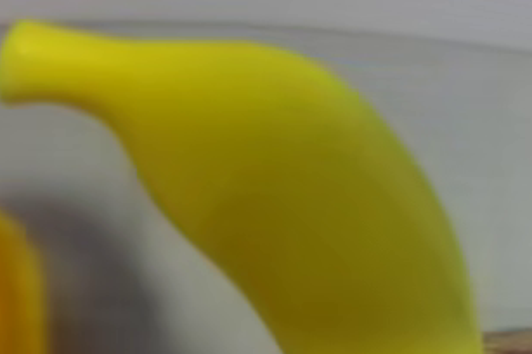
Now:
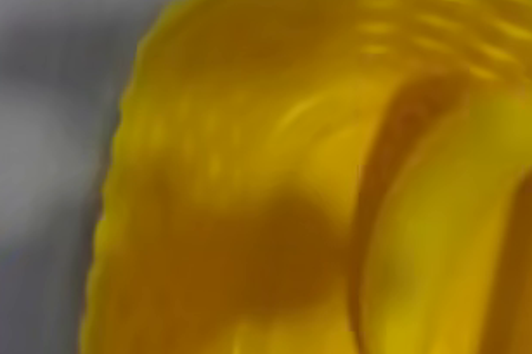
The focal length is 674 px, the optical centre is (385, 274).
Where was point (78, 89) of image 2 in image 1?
out of view
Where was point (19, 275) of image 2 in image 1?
out of view
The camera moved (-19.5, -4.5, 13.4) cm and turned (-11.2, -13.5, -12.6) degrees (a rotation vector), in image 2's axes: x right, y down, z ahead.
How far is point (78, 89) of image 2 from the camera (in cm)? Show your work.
In image 1: out of view, so can't triangulate
Depth ~ 30.1 cm
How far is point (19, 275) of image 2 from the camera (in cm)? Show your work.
In image 1: out of view, so can't triangulate
Depth ~ 30.2 cm
